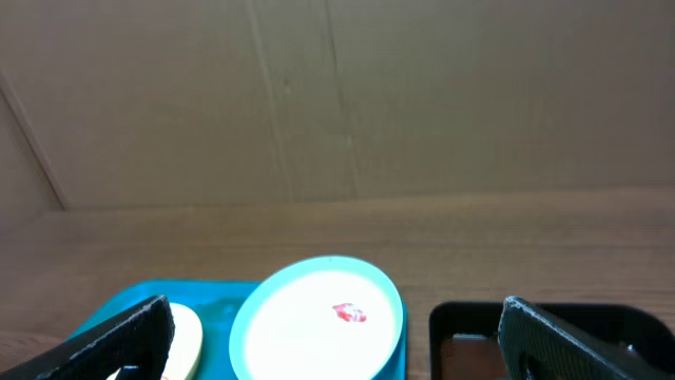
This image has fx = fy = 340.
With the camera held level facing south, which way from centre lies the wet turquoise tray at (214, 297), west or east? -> east
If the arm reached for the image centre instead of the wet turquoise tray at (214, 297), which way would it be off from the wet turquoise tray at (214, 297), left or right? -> right
